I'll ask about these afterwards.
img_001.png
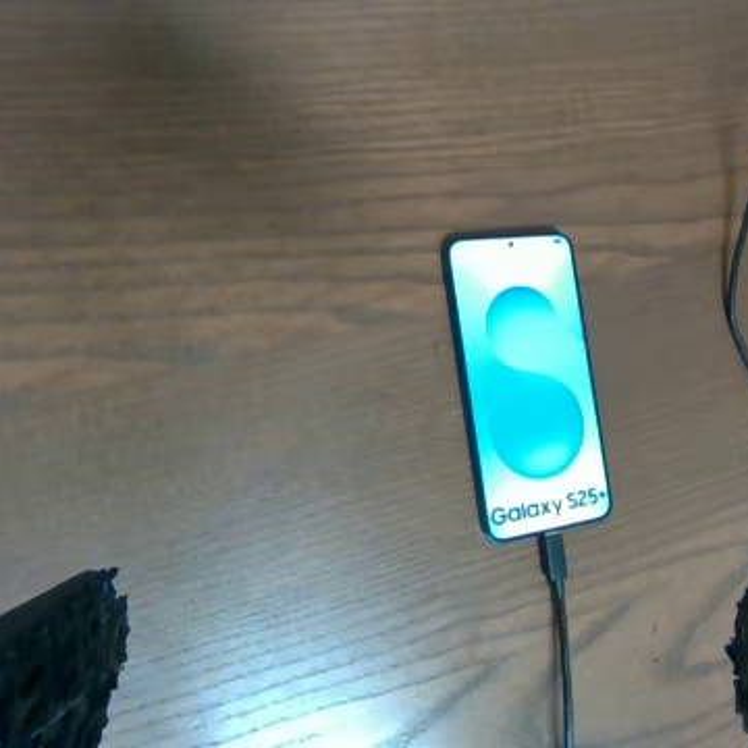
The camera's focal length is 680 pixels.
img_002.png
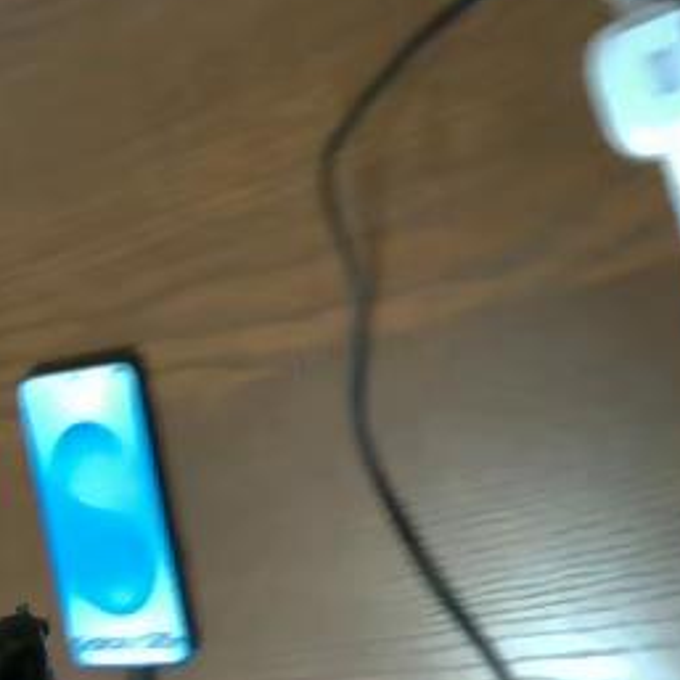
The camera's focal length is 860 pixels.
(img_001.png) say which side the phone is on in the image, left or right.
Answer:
Right
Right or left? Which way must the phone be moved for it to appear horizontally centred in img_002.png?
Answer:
Right
